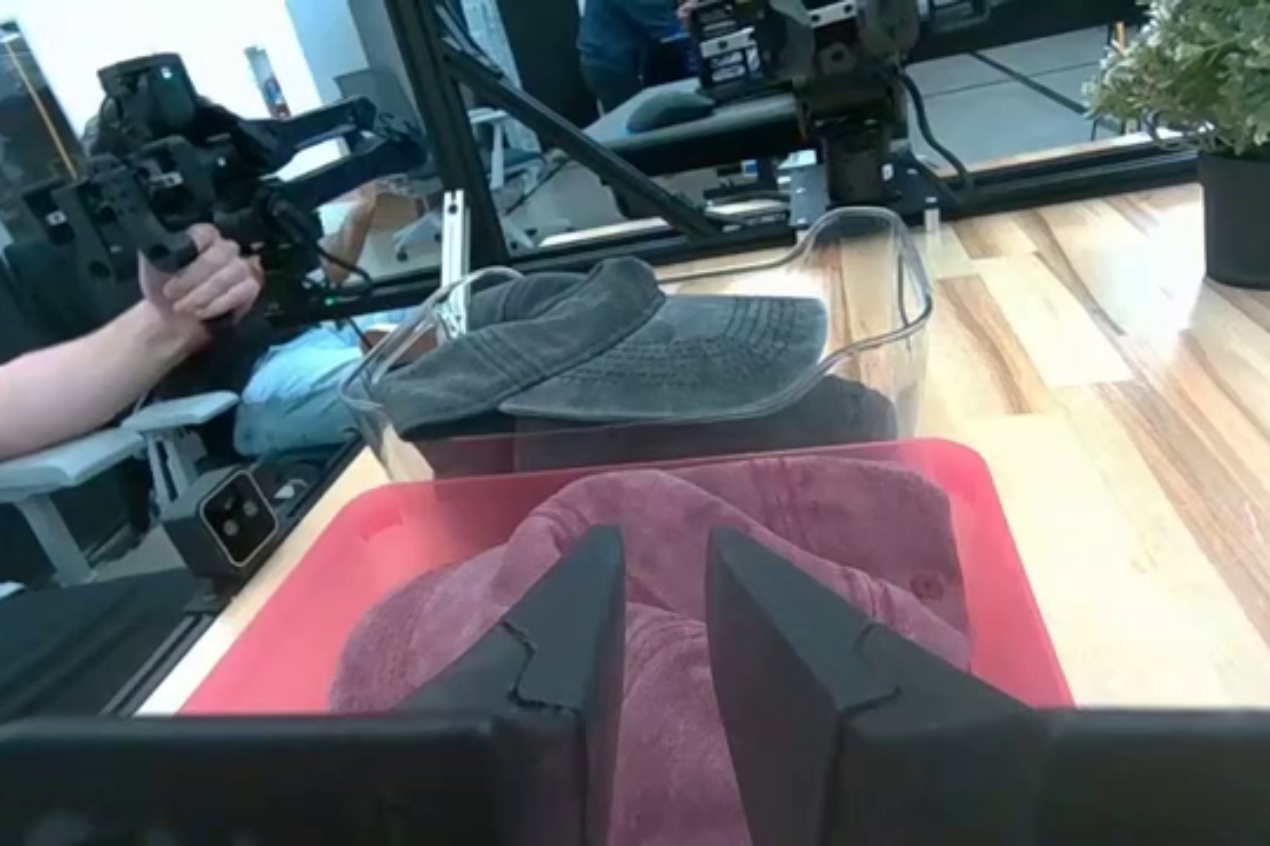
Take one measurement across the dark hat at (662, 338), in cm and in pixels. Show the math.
Physical span ≈ 16.6 cm
Endpoints: (431, 350), (826, 330)
Apparent span = √((826 - 431)² + (350 - 330)²) = 396 px
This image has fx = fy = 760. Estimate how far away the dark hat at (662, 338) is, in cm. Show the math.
Distance from the camera = focal length · physical span / apparent span = 760 · 16.6 / 396 = 31.9 cm
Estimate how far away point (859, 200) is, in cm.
67.1
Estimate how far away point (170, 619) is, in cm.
40.8
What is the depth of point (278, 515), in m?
0.452
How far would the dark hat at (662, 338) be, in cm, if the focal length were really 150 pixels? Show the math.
Distance from the camera = focal length · physical span / apparent span = 150 · 16.6 / 396 = 6.3 cm
